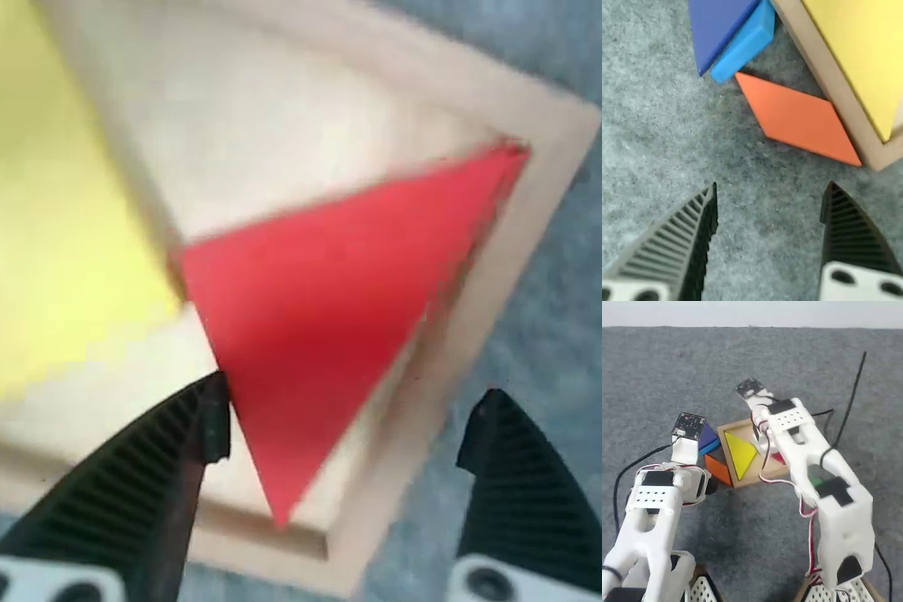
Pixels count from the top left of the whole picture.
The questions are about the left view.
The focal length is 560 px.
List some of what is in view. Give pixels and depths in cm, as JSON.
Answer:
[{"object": "red triangle", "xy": [341, 315], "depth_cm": 12.2}]

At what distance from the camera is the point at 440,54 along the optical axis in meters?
0.105

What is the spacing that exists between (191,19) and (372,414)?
0.305 ft

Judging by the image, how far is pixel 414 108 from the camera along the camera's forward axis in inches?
4.44

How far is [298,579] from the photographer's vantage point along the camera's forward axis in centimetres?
14.4

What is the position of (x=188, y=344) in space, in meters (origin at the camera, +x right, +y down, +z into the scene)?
(-0.025, 0.010, 0.126)

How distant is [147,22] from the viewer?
0.105 meters

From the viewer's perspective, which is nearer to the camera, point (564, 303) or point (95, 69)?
point (95, 69)

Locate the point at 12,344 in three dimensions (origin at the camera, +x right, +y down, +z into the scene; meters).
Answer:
(-0.059, 0.009, 0.114)

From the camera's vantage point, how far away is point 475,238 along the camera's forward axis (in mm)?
119

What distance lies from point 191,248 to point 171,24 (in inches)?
1.67

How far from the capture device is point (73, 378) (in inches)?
4.98

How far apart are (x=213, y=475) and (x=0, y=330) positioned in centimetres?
6.0

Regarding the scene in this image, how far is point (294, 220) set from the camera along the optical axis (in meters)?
0.116

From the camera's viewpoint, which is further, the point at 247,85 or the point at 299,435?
the point at 299,435

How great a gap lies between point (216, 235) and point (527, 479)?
2.88 inches

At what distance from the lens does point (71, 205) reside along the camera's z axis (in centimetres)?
10.7
